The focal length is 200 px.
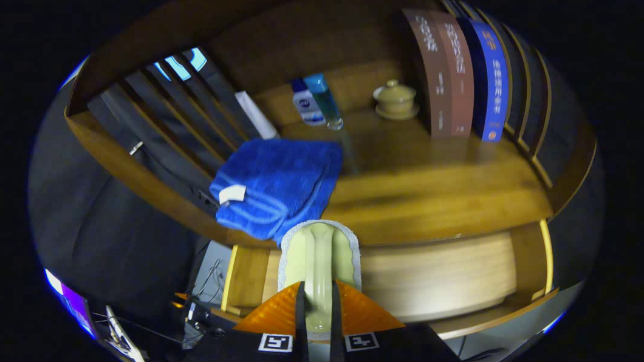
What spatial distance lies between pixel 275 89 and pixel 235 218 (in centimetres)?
33.0

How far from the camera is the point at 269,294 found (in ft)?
1.100

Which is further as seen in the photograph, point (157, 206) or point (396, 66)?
point (396, 66)

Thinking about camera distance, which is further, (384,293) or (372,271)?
(372,271)

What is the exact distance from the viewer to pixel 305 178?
26.1 centimetres

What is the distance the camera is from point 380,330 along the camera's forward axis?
0.059 metres

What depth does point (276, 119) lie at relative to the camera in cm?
48.1

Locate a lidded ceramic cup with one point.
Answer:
[395, 99]

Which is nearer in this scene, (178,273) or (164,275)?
(164,275)

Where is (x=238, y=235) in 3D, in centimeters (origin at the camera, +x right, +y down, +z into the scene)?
(-14.1, 10.3, 30.1)

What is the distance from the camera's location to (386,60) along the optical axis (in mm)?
316

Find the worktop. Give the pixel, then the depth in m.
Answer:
(442, 211), 0.214 m

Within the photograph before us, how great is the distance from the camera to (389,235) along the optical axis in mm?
223

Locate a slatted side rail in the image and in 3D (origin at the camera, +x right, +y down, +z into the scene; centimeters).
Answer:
[181, 120], at (-23.2, -12.4, 25.8)

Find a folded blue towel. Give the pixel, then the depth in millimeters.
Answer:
(275, 184), 263 millimeters

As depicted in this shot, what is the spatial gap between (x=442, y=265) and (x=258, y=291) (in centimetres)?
35.2

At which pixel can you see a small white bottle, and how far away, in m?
[307,103], 0.381 m

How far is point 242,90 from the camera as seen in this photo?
40.1 cm

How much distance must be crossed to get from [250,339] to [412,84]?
0.487 metres

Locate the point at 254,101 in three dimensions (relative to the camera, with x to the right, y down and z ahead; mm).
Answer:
(-160, -227, 431)

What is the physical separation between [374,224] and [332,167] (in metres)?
0.115

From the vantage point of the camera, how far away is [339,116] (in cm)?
38.7
